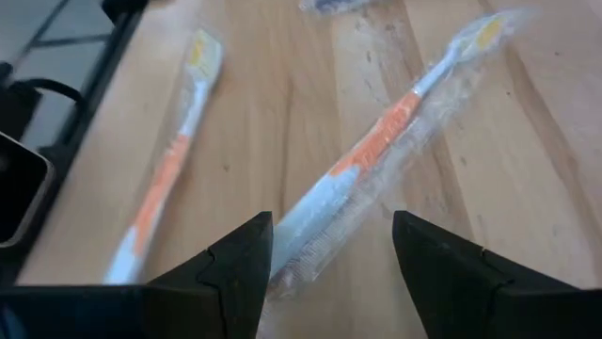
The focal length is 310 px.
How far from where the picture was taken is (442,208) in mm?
118

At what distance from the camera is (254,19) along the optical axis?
0.200 metres

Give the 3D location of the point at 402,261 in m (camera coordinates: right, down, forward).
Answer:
(0.032, 0.029, 0.097)

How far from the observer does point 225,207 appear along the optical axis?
13.0 cm

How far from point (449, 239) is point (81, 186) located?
0.161 m

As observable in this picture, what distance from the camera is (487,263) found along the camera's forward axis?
0.217ft

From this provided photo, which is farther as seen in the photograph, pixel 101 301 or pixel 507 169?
pixel 507 169

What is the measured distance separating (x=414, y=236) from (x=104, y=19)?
10.46 inches

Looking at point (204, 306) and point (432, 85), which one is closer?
point (204, 306)

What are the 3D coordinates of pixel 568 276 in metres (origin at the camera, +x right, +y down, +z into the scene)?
(0.089, 0.035, 0.100)

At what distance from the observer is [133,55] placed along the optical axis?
0.646 feet

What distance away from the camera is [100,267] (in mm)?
123

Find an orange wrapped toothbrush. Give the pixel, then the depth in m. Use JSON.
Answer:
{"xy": [377, 154], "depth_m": 0.132}

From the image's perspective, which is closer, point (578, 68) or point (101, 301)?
point (101, 301)

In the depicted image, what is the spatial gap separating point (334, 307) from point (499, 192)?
78 millimetres

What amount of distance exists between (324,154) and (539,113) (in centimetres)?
9.7

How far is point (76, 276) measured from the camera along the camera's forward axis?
0.123 metres

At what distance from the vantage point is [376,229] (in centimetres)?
11.7
